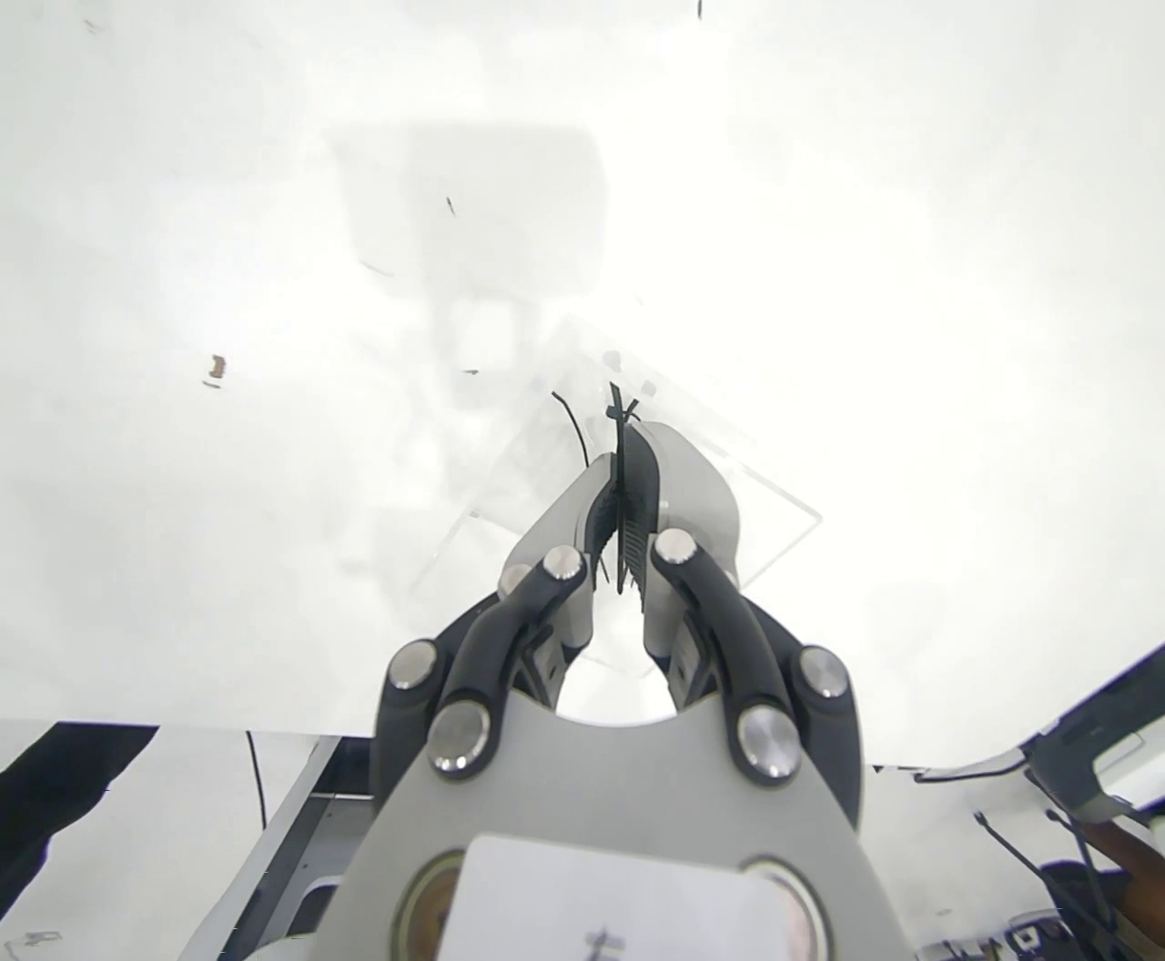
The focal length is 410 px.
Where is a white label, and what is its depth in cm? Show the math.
Position in the image: (528, 899)
Endpoints: (454, 897), (780, 897)
Size in the image = 780 - 454 = 326 px
Physical size ≈ 3.5 cm
Depth = focal length · physical size / size in the image = 410 · 3.5 / 326 = 4.4 cm
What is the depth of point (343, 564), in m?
0.167
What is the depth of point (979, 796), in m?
2.096
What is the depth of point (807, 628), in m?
0.217
